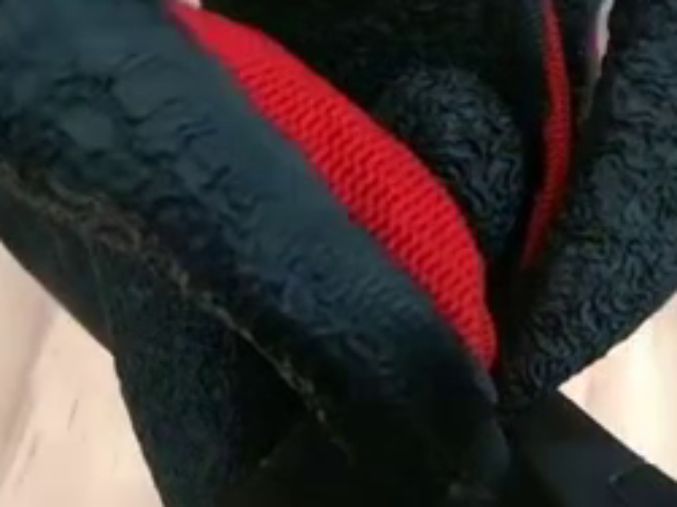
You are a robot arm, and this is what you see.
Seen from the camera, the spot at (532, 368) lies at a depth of 0.085 meters.
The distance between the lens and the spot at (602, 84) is 0.090 meters.
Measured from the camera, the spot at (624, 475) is 0.073 meters away.
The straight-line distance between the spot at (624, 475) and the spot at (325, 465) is 0.025 meters.
